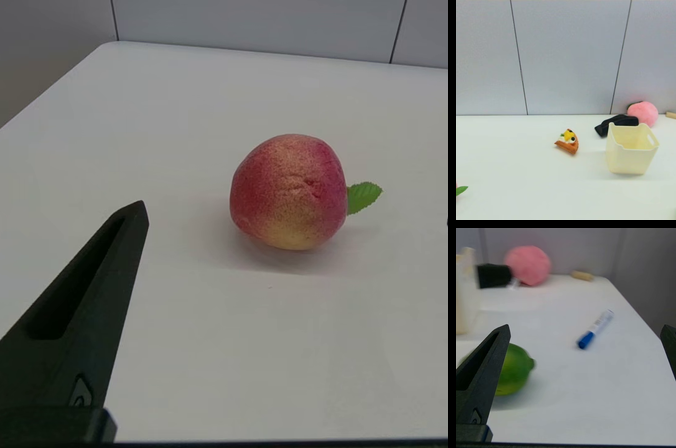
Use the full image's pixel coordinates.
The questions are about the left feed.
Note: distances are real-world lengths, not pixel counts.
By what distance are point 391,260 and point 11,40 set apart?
0.653 metres

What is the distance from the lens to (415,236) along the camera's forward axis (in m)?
0.289

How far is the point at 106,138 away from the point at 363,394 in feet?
1.072

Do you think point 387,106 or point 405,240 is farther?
point 387,106

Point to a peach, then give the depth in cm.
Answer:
(289, 192), 23.2 cm

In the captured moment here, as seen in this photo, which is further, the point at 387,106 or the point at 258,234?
the point at 387,106

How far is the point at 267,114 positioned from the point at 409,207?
0.201 metres

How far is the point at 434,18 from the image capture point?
551 millimetres

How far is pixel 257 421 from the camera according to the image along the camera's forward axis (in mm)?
187

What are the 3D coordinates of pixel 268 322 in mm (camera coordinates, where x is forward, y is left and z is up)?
(232, -26, -58)

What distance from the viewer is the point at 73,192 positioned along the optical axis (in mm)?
338

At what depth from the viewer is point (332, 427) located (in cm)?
18.3

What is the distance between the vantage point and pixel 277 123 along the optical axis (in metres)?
0.430

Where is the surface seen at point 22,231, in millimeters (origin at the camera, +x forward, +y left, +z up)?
(302, 140, -5)

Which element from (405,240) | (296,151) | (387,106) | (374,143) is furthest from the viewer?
(387,106)

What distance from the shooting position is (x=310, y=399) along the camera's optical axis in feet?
0.638

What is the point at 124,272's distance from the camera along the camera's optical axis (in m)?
0.105
